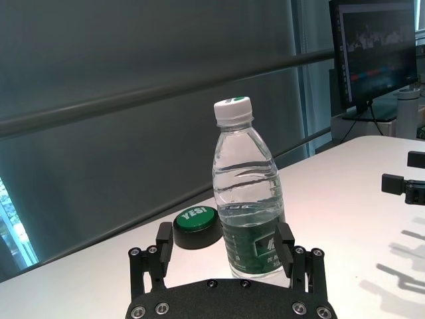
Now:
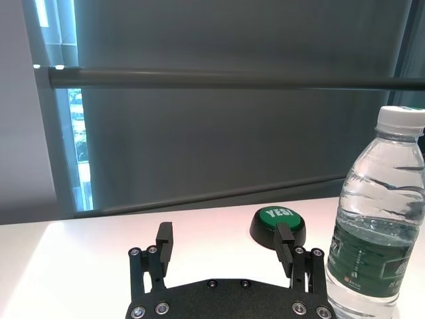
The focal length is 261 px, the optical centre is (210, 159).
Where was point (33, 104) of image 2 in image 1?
out of view
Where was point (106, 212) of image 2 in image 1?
[48, 263]
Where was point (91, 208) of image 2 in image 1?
[35, 261]
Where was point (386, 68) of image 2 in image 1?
[287, 48]
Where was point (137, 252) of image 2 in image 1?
on the gripper
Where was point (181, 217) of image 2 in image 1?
[110, 247]
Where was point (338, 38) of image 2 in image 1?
[236, 31]
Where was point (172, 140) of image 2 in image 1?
[103, 168]
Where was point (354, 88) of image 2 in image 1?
[260, 73]
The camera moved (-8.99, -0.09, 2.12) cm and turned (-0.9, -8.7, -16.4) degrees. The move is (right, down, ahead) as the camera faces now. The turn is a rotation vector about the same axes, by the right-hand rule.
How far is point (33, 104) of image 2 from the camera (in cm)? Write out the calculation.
In image 1: out of view, so can't triangulate
Depth ≈ 41.4 cm
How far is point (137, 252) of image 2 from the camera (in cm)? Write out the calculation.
In image 1: it moves with the camera, so can't triangulate
Depth ≈ 14.5 cm
